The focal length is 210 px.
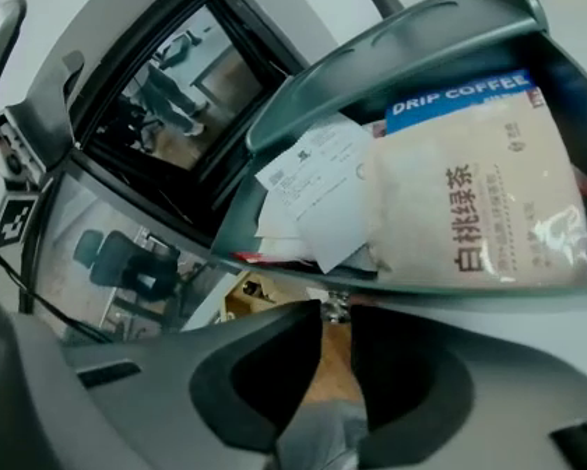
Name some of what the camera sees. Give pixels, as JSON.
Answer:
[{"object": "large pale packet", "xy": [475, 196]}, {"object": "blue-topped packet", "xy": [460, 104]}]

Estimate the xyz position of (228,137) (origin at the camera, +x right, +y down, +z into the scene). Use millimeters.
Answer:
(-454, -634, 1315)

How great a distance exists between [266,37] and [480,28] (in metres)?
0.87

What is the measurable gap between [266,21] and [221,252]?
2.906 feet

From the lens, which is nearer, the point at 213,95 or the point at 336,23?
the point at 336,23

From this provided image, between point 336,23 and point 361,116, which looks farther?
point 336,23

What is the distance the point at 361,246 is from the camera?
0.364 feet

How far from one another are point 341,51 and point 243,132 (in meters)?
1.25

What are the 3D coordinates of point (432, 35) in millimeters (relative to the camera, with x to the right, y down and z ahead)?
(83, -124, 78)

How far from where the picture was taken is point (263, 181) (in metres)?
0.16

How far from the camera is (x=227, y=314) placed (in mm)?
1109

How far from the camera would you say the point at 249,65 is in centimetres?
100.6

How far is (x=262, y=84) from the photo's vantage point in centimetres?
117.1

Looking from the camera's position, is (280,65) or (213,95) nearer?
(280,65)

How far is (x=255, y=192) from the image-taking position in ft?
0.65

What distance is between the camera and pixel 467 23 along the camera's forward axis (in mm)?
57

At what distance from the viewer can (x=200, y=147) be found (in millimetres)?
1329

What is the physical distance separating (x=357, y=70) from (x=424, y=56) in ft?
0.20
